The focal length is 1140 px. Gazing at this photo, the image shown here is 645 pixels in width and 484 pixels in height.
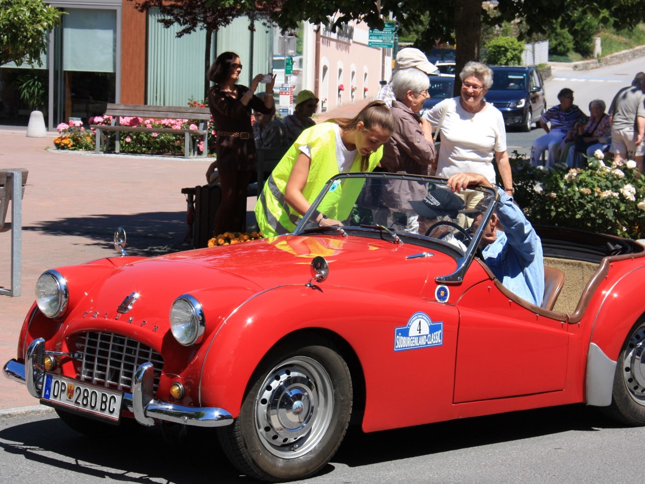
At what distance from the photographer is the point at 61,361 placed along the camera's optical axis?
214 inches

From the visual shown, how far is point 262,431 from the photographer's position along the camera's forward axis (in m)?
5.06

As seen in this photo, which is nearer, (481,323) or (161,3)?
(481,323)

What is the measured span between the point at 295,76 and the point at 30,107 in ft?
32.2

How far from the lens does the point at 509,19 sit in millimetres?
14342

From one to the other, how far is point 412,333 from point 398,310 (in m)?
0.14

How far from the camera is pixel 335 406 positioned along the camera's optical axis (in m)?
5.23

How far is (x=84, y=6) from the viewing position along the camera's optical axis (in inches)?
1313

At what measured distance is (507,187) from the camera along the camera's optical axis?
8.28m

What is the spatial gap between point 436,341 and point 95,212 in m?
10.6

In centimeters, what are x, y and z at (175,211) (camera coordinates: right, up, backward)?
(-206, 43, -1611)

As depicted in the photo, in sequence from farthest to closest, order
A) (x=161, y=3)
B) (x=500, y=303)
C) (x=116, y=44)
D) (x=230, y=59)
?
(x=116, y=44)
(x=161, y=3)
(x=230, y=59)
(x=500, y=303)

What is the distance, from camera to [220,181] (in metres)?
11.3

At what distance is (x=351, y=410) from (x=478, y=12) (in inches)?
314

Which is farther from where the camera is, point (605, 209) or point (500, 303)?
point (605, 209)

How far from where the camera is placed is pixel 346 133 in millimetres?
7031

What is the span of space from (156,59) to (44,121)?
12.3 ft

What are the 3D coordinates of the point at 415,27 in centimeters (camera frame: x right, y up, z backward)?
(130, 299, -1590)

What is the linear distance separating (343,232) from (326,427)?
1.39 m

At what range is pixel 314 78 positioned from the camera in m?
44.7

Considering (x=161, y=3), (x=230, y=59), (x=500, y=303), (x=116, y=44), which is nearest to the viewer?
(x=500, y=303)

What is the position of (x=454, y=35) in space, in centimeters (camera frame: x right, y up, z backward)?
(168, 261, -1446)
